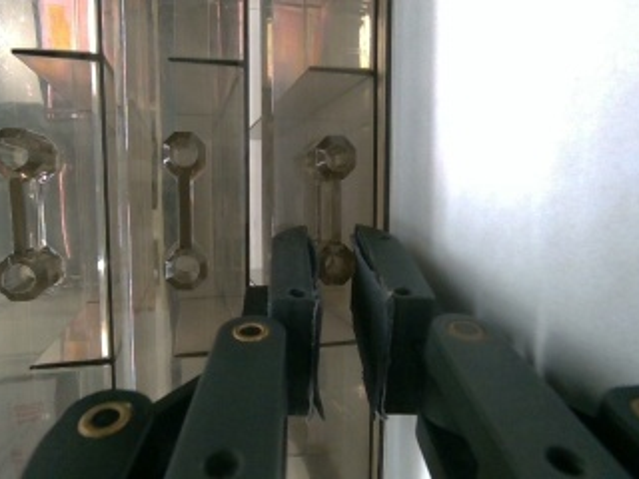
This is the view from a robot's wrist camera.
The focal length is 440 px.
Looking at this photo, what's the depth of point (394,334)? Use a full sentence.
Point (394,334) appears at a camera distance of 7 cm.
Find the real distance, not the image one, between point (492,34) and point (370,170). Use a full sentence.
A string stretched from point (492,34) to point (370,170) would measure 4 cm.
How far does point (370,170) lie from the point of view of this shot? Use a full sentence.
The distance between the camera and point (370,170) comes out to 11 cm.
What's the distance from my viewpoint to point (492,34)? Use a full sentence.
The z-distance from the camera to point (492,34) is 8 cm.
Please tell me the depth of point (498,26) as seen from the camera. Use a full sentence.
Measured from the camera, point (498,26) is 8 cm away.
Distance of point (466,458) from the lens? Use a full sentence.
Point (466,458) sits 6 cm from the camera.
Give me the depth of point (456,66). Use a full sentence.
The depth of point (456,66) is 9 cm.
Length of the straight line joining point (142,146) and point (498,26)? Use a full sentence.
A string stretched from point (142,146) to point (498,26) would measure 8 cm.
